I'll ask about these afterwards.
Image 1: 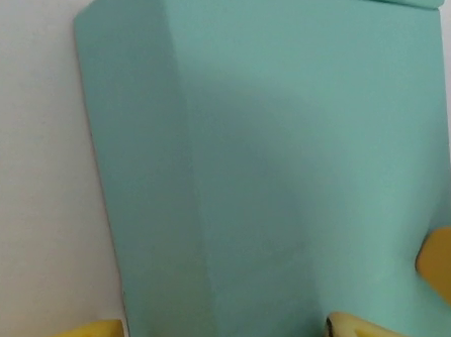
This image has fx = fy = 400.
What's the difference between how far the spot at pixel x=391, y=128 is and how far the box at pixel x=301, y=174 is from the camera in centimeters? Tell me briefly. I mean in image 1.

About 2.6 cm further away.

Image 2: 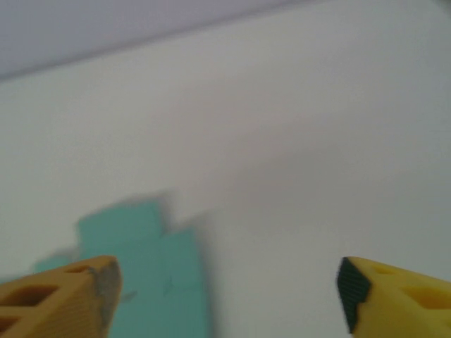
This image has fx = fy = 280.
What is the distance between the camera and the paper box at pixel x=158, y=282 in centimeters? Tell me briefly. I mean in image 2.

Roughly 26.0 cm from the viewpoint.

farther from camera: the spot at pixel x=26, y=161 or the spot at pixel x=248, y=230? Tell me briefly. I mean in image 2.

The spot at pixel x=26, y=161 sits farther back.

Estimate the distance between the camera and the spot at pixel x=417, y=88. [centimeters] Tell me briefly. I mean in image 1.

Somewhere near 12.6 cm.

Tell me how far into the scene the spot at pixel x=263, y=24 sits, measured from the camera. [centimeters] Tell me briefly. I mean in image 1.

8.5 cm, roughly.

